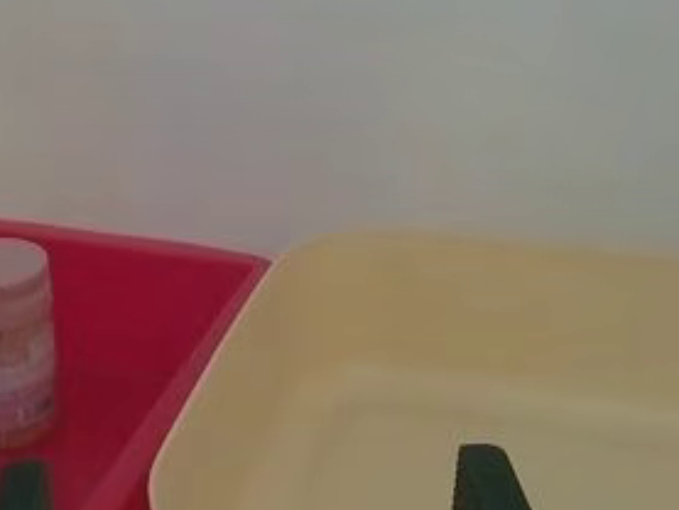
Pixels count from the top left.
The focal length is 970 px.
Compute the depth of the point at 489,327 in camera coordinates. It's roughly 0.455 m from the lens.
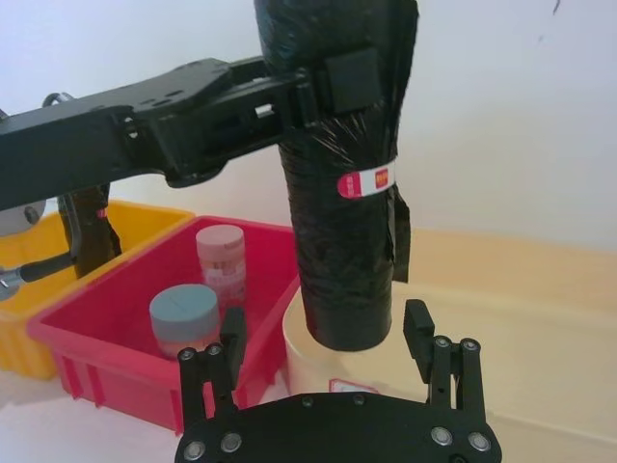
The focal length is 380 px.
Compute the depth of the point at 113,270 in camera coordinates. It's roughly 0.352 m from the lens.
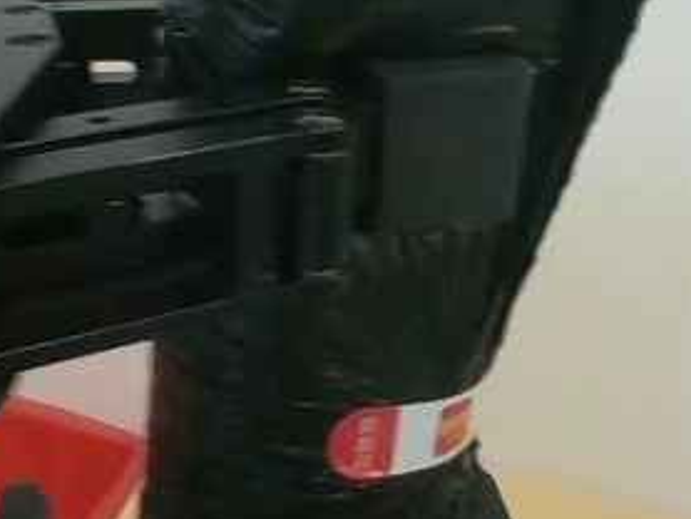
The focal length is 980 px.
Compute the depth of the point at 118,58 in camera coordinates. It's roughly 0.145 m from the lens.
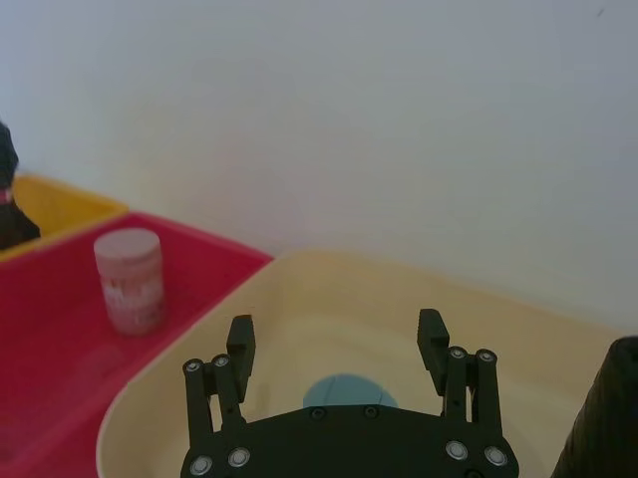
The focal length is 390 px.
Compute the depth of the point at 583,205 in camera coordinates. It's roughly 0.304 m from the lens.
